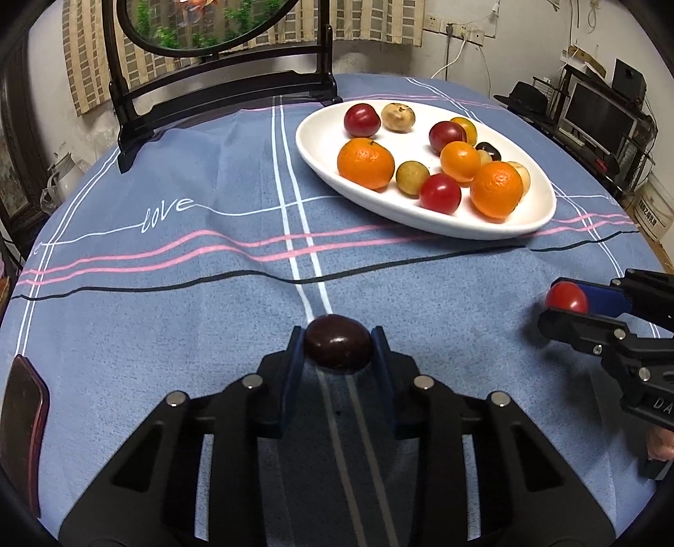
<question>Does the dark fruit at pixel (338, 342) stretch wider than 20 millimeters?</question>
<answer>Yes</answer>
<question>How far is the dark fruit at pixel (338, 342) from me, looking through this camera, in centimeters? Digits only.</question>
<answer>10.5</answer>
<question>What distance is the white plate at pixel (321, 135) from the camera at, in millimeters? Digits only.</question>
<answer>234</answer>
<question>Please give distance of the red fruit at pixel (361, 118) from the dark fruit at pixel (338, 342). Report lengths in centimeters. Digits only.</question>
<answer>22.5</answer>
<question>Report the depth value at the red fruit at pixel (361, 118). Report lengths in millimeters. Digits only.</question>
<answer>233</answer>
